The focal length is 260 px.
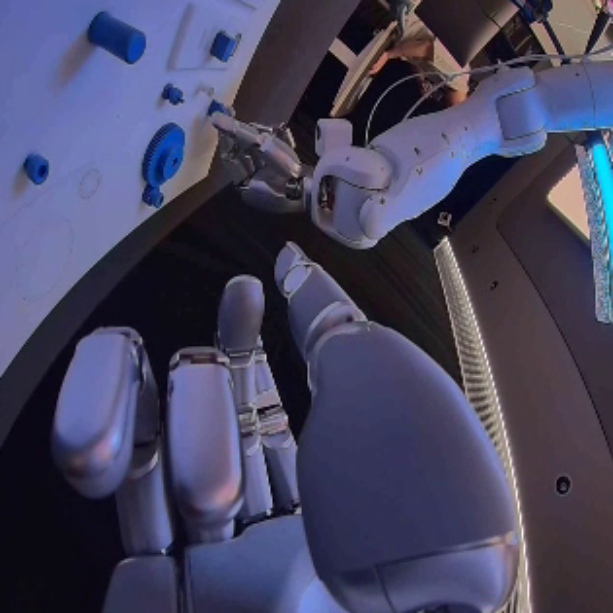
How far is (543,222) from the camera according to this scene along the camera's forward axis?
155.0 cm

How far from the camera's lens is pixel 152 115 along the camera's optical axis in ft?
0.695

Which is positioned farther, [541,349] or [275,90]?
[541,349]

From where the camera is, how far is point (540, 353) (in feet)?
3.907

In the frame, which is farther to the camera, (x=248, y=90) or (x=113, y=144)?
(x=248, y=90)

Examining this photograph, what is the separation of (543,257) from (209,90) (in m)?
2.169

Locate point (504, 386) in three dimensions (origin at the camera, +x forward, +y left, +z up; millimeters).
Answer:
(1324, -1251, -358)

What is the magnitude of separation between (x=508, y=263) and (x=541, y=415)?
1.114 m

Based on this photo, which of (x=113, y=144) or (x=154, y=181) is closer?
(x=113, y=144)

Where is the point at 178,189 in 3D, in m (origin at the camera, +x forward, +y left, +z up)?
(0.358, 0.190, 0.144)

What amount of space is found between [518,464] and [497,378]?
0.512 meters

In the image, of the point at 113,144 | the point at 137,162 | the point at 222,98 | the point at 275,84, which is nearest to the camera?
the point at 113,144

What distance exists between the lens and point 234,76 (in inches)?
12.13

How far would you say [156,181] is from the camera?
26.4 centimetres

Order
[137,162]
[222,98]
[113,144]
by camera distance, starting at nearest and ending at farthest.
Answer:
[113,144] → [137,162] → [222,98]

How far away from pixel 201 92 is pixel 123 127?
0.117 metres

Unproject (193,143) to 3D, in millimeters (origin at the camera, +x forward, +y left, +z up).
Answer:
(321, 152, 182)

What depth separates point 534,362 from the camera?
3.940 ft

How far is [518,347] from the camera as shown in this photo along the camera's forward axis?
53.44 inches

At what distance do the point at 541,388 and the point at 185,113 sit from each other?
1756 mm

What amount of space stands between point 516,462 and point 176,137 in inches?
66.27

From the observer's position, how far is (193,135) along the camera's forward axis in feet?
1.019

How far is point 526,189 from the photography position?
1.876 meters
